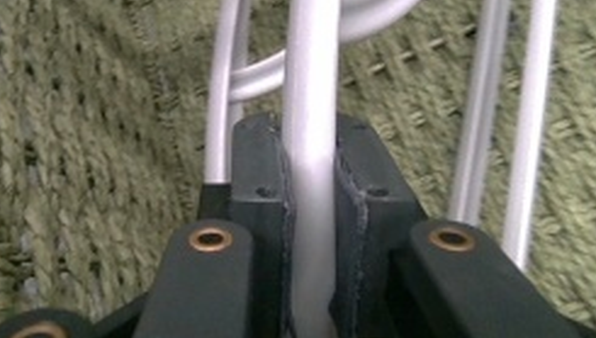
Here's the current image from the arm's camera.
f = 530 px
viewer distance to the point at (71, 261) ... 11.4 cm
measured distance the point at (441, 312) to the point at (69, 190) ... 9.4 cm
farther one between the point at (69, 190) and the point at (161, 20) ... The point at (161, 20)
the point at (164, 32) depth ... 22.4 cm
